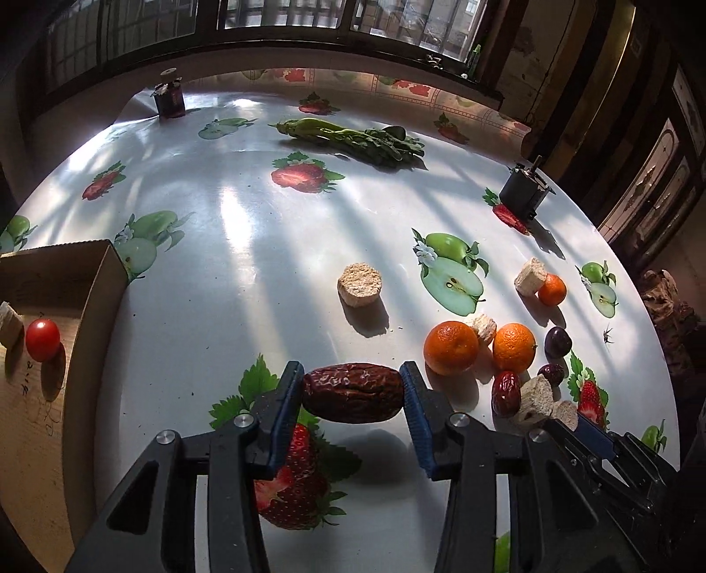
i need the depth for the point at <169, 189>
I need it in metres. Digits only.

0.21

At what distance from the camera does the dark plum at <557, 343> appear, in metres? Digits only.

0.18

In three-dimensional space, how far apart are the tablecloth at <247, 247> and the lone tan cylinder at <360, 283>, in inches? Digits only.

4

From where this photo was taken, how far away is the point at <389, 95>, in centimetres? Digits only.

42

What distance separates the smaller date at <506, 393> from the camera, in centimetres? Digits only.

14

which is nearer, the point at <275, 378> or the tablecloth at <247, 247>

point at <275, 378>

